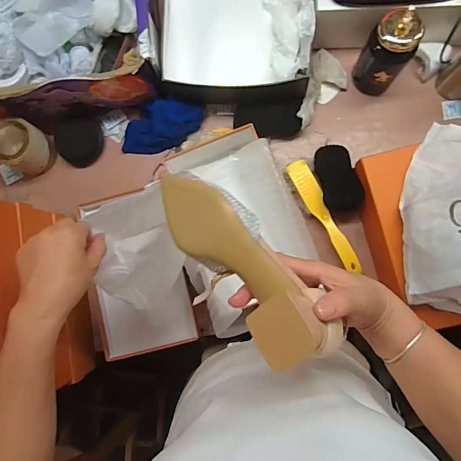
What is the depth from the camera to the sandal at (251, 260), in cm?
34.8
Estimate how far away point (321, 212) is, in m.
0.62
